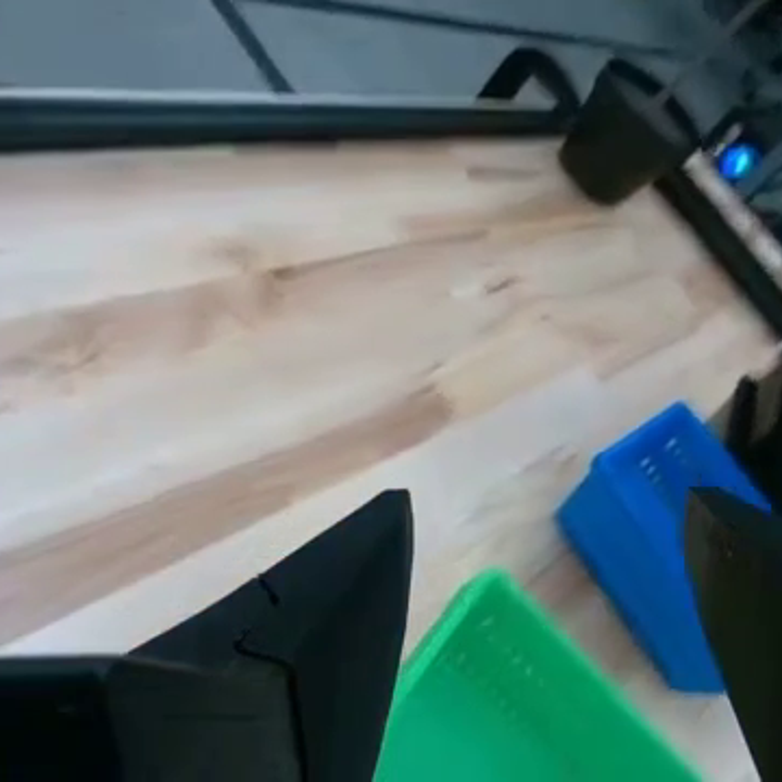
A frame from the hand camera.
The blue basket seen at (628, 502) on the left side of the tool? no
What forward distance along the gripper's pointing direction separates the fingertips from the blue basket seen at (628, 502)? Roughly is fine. approximately 239mm
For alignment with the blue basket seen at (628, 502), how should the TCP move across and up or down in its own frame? 67mm to the right; 126mm down
